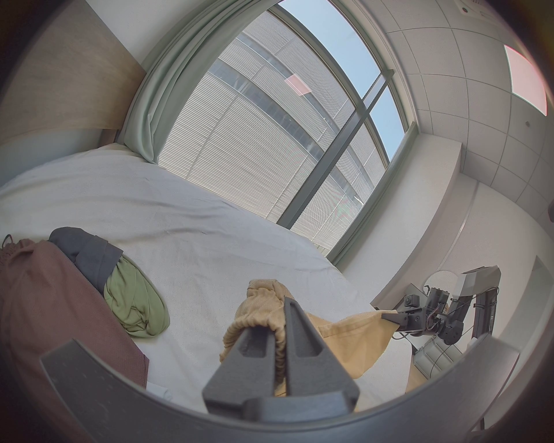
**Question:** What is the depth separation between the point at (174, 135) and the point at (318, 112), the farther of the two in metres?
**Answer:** About 0.41 metres.

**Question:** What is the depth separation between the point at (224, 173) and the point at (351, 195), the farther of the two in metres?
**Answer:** About 0.69 metres.

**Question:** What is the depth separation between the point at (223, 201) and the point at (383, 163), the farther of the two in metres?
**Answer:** About 0.87 metres.

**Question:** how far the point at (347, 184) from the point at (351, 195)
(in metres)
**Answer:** About 0.20 metres.

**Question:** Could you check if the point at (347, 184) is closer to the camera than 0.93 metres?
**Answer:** No.

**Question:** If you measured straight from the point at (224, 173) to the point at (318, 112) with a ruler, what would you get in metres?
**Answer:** About 1.06 metres.

